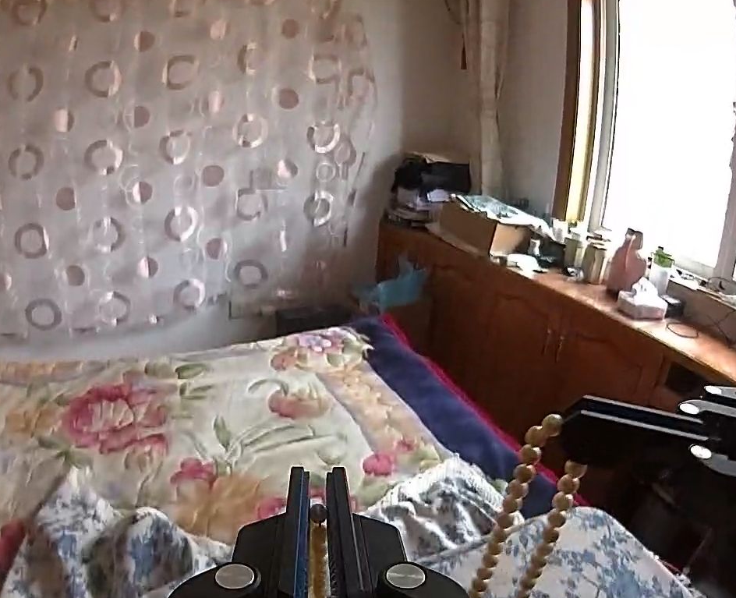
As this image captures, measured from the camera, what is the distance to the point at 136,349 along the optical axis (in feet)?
6.326

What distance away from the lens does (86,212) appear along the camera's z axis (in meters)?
1.655

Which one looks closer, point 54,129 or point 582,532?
point 582,532

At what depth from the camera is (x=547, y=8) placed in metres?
1.780

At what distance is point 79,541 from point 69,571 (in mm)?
82

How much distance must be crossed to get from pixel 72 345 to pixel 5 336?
310mm

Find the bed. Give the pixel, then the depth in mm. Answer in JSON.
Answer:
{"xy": [592, 582], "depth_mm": 384}

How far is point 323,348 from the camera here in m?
1.450

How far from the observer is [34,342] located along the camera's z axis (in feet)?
5.472

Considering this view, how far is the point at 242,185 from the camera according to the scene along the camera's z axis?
1964mm

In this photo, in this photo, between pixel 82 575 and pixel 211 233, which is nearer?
pixel 82 575

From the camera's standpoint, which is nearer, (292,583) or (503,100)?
(292,583)

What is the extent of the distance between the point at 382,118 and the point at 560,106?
2.722 ft

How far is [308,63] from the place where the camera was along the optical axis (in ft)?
6.286

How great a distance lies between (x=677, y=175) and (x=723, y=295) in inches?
20.11

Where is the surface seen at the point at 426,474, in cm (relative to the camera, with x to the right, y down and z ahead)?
(12.5, 35.3, 92.6)

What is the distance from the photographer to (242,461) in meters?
0.915

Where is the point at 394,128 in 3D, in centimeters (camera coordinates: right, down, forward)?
(14.3, -83.5, 224.2)
